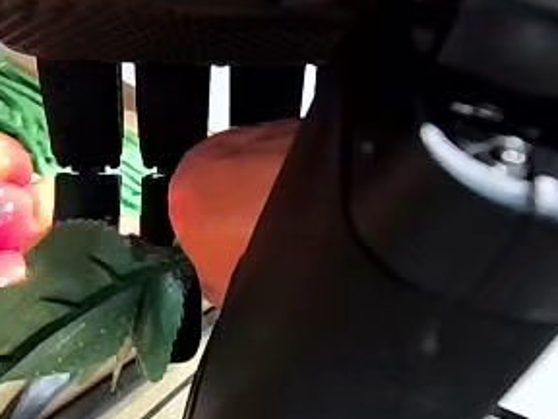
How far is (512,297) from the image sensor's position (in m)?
0.06

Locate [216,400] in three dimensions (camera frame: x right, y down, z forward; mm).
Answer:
(-9, 27, 81)

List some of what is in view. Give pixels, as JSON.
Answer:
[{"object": "green leaves", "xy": [10, 361]}]

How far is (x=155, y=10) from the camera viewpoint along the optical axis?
0.07 meters

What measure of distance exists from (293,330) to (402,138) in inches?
1.02

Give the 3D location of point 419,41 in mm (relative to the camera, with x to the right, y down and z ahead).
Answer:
(14, -16, 59)

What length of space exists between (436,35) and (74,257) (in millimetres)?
84

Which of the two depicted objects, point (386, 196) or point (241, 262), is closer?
point (386, 196)

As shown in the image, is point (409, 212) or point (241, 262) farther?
point (241, 262)

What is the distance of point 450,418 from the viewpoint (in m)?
0.07

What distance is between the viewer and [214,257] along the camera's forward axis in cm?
10.8

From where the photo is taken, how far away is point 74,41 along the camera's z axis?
0.276 ft

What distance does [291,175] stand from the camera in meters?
0.07

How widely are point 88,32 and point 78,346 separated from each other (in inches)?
2.39

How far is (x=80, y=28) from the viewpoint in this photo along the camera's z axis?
0.261 feet

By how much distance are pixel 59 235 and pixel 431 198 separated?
85 mm

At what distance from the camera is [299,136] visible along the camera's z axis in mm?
71
